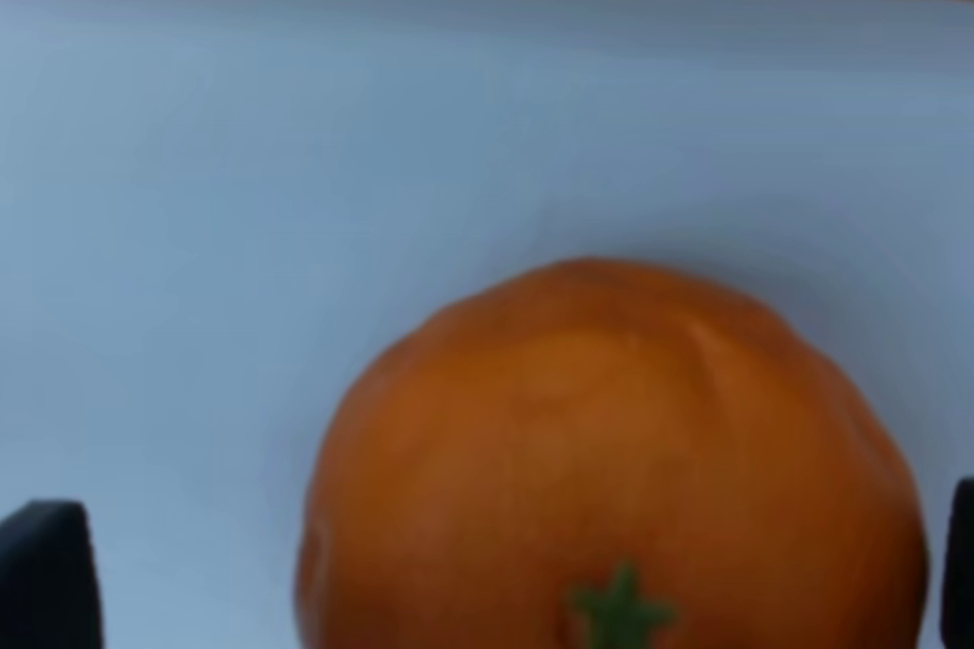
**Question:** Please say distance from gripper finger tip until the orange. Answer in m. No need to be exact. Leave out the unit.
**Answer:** 0.02

